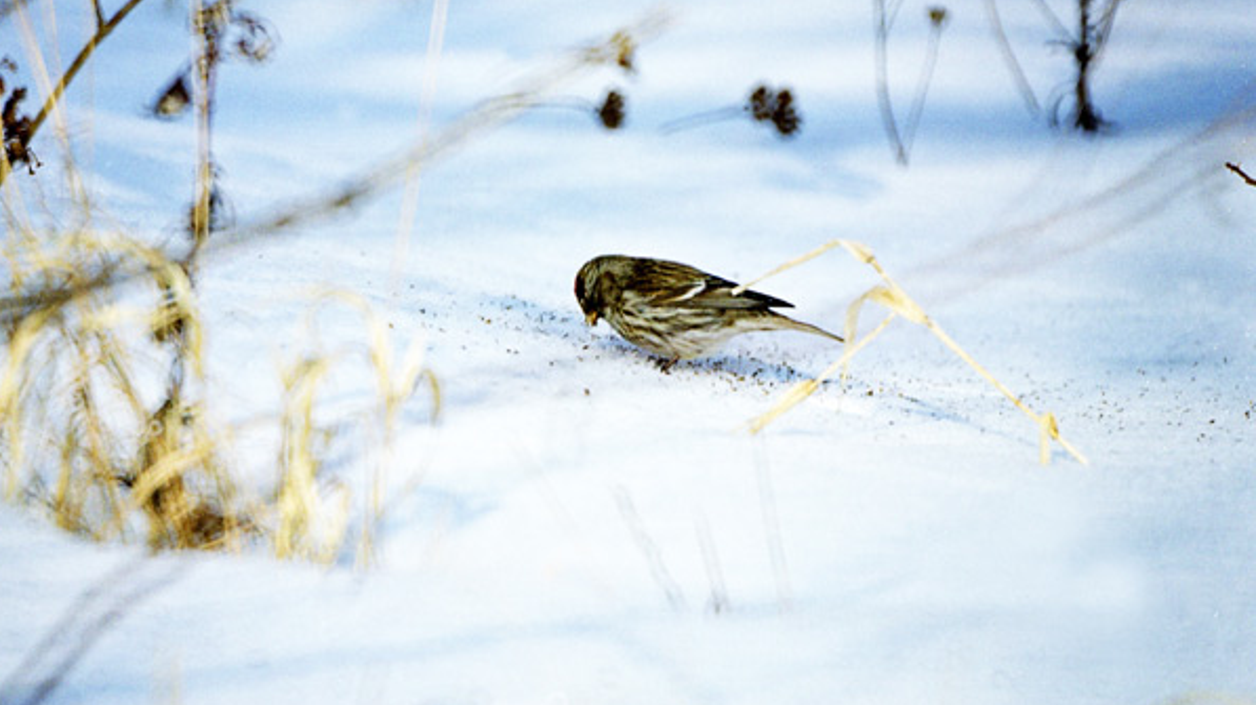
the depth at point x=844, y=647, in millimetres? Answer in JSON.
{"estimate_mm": 464}

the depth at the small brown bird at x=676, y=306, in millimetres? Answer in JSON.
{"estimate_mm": 766}

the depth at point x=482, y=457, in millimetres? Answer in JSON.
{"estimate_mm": 563}

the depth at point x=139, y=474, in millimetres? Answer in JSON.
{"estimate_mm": 563}

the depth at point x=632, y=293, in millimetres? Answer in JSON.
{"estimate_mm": 782}

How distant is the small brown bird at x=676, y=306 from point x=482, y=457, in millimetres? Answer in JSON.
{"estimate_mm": 223}

